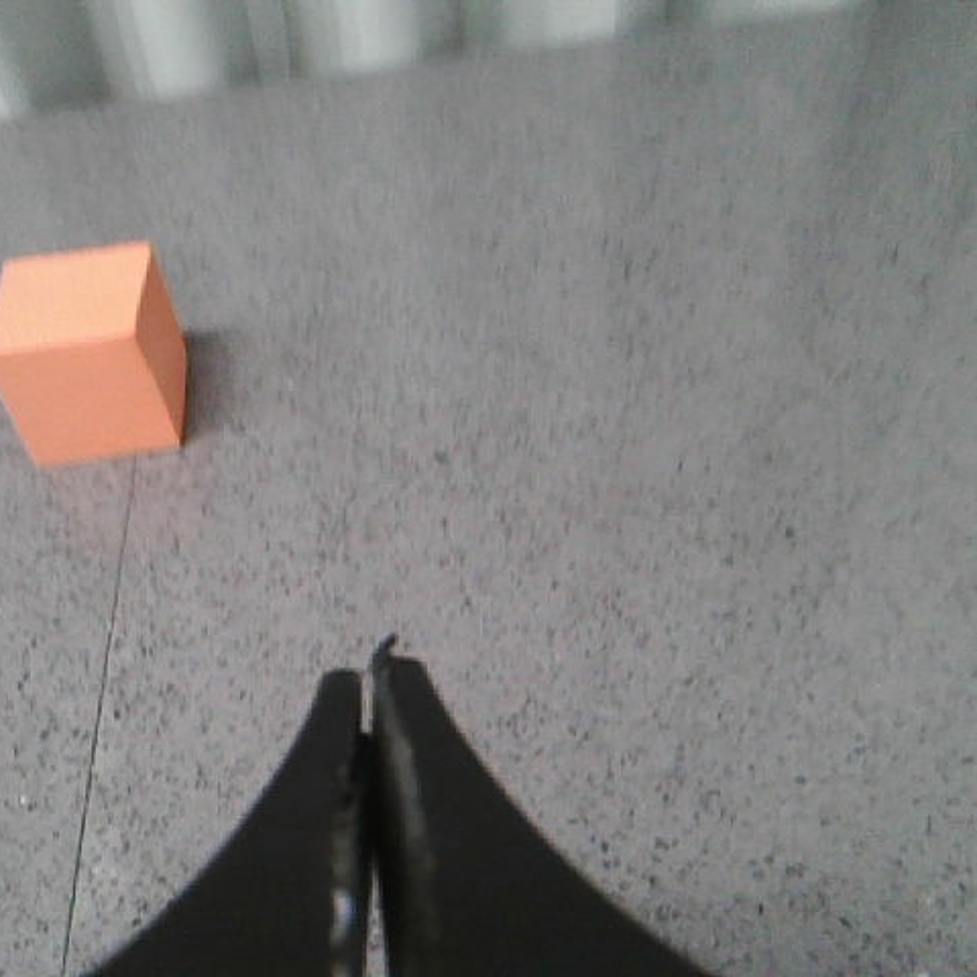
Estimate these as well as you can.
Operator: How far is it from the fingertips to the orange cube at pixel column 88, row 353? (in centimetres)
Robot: 28.6 centimetres
